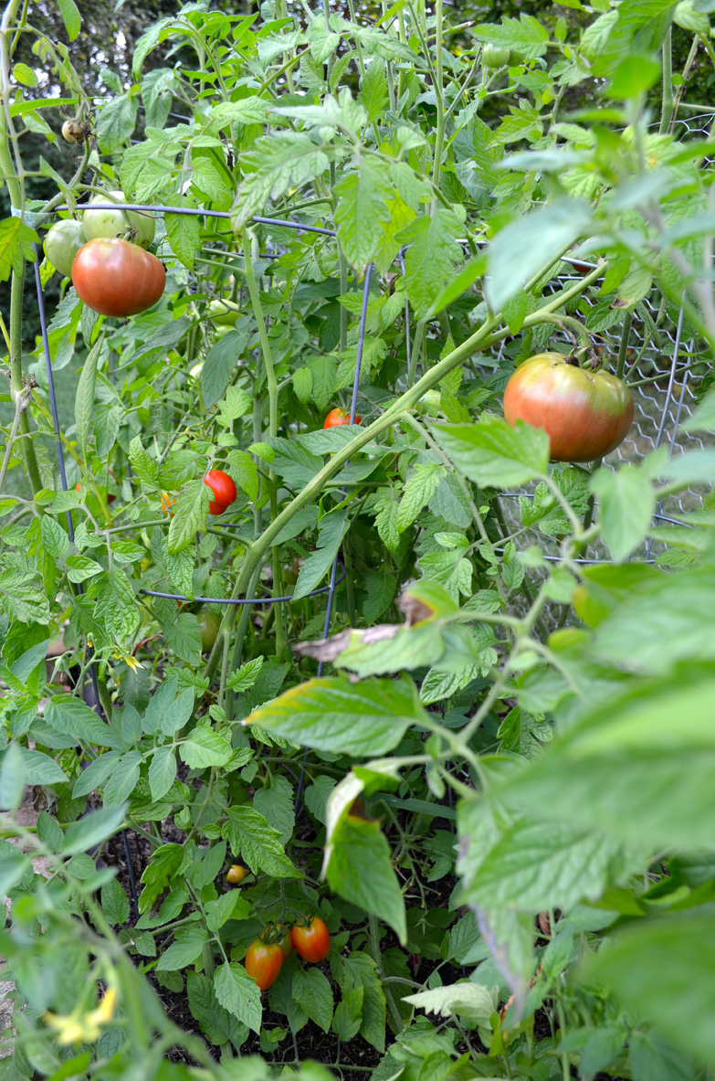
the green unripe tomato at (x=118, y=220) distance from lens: 81.0 centimeters.
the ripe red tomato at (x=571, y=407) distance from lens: 70.3 centimeters.
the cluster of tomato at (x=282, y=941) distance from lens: 89.4 centimeters.
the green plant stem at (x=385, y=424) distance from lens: 70.3 centimeters.
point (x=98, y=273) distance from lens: 77.6 centimeters.
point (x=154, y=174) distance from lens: 72.2 centimeters.
